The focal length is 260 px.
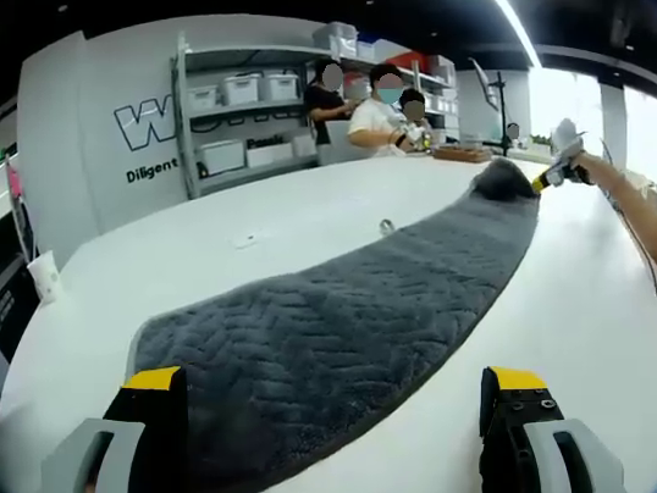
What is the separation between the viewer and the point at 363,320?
190mm

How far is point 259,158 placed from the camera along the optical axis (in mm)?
2268

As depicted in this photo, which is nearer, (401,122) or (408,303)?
(408,303)

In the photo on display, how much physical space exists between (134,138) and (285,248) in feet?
8.170

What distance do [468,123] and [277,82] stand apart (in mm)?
4379

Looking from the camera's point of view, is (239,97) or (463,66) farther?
(463,66)

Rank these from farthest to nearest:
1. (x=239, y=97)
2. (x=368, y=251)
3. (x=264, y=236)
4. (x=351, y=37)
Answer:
(x=351, y=37), (x=239, y=97), (x=264, y=236), (x=368, y=251)

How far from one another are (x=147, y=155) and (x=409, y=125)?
2.271 m

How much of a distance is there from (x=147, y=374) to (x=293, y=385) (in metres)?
0.084

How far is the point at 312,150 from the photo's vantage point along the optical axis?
2.581 m

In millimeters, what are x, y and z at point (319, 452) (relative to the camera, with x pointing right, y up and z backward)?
(-5, -104, -101)

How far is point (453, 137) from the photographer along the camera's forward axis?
170.75 inches

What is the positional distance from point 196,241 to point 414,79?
154.50 inches

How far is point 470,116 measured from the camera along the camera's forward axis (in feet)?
14.296

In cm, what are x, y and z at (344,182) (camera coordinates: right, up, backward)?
(4.8, 18.8, -74.3)

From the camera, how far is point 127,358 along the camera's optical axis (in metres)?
0.167

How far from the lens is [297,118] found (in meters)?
2.822

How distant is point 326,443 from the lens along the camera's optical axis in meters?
0.105

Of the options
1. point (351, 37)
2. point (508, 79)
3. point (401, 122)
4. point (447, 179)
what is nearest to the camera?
point (447, 179)

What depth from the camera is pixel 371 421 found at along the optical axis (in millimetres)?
117

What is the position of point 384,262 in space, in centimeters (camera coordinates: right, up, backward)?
(6.0, -1.8, -27.7)

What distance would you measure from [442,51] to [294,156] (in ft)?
13.570

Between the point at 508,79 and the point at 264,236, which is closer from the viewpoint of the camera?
the point at 264,236
